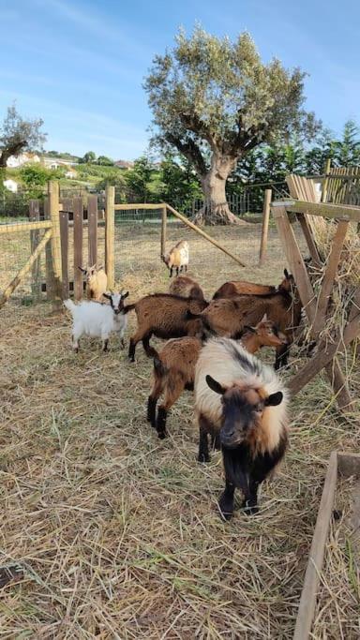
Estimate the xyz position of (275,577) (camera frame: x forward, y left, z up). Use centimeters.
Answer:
(263, -52, -142)

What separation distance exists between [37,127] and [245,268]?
3188 centimetres

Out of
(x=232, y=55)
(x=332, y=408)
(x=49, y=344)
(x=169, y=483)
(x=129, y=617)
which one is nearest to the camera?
(x=129, y=617)

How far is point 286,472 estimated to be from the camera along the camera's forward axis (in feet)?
11.7

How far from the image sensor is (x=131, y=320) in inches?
289

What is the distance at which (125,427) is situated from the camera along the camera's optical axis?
4180mm

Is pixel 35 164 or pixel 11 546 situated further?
pixel 35 164

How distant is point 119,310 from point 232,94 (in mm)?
17578

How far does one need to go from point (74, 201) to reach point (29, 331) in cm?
215

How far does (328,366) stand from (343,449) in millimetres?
737

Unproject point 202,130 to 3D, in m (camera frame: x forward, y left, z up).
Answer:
(21.03, -0.97, 8.34)

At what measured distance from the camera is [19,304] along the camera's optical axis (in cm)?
808

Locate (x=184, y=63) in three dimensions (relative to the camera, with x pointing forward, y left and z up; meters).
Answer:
(20.55, -0.18, 11.05)

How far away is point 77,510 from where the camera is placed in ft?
10.3

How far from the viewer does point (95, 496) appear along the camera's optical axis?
3279 mm

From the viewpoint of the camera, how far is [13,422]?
4230 millimetres

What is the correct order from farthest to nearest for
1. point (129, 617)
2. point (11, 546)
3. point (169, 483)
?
1. point (169, 483)
2. point (11, 546)
3. point (129, 617)

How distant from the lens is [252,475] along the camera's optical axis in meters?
3.00

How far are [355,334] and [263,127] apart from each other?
19.7m

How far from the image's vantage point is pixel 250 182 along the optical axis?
81.5 feet

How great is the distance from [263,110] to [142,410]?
19.3 metres

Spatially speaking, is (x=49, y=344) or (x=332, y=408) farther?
(x=49, y=344)

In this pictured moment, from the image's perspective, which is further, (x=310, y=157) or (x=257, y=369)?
(x=310, y=157)
